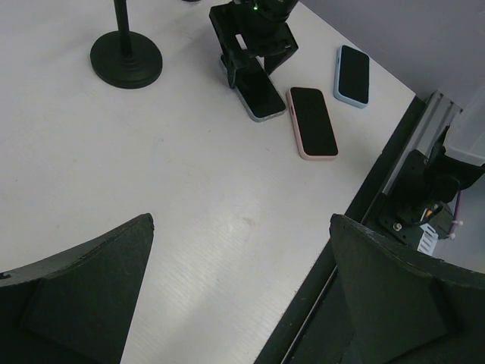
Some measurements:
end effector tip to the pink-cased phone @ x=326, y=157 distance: 15.8 in
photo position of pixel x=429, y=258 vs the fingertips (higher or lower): lower
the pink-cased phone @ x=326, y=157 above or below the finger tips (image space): above
